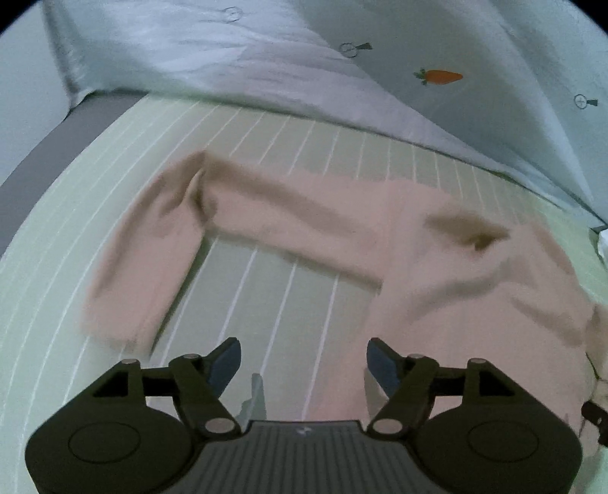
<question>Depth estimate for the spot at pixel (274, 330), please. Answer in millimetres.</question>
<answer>206</answer>
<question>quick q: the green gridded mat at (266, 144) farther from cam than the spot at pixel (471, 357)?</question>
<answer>Yep</answer>
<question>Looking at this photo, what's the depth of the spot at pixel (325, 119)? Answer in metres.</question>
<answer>0.365</answer>
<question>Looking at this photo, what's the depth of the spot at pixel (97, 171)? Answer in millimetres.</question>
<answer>268</answer>
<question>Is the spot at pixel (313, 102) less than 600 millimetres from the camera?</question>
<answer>Yep</answer>
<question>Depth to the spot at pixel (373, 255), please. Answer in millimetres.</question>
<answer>252</answer>
